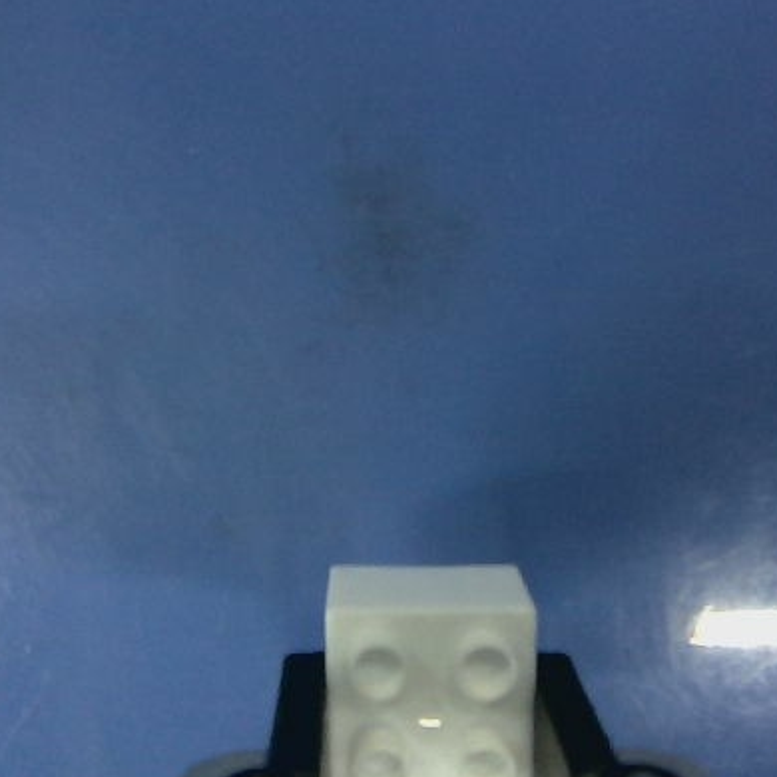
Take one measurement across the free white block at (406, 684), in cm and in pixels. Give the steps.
Actual size ≈ 3.1 cm
Edge pixels: (327, 684), (532, 684)
Size in pixels = 532 - 327 = 205 px
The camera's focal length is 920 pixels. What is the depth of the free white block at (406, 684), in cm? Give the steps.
Distance = focal length * actual size / size in pixels = 920 * 3.1 / 205 = 13.9 cm
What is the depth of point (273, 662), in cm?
18.0
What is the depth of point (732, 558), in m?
0.170
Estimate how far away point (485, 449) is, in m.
0.171
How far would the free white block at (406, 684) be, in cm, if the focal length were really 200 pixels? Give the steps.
Distance = focal length * actual size / size in pixels = 200 * 3.1 / 205 = 3.0 cm
